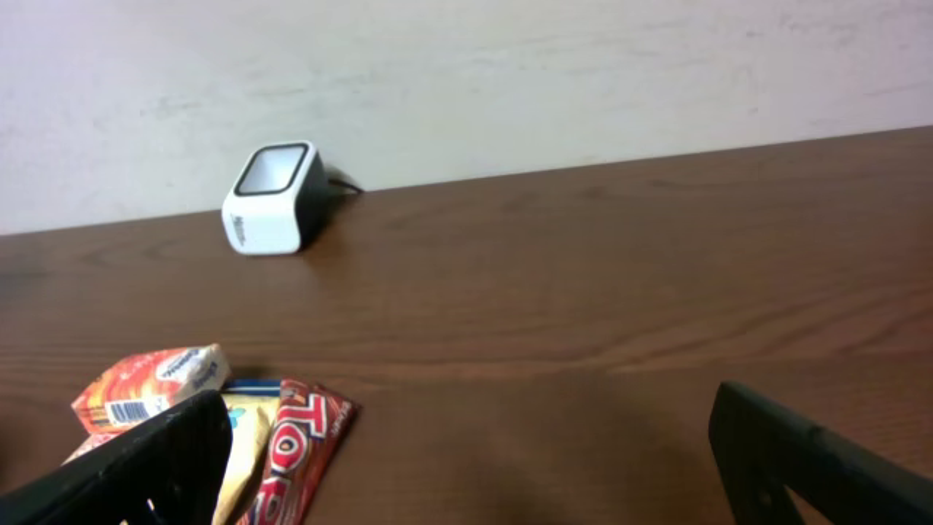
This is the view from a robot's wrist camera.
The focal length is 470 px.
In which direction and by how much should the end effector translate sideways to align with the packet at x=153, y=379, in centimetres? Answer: 19.0 cm left
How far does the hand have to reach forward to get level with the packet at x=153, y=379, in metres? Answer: about 0.157 m
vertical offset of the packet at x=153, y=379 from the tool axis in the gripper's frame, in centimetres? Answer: 11.4 cm down
